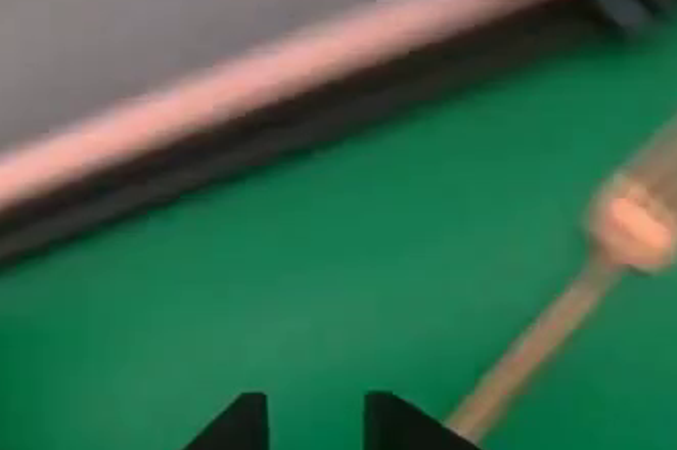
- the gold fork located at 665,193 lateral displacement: 115mm right
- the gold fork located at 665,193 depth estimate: 202mm
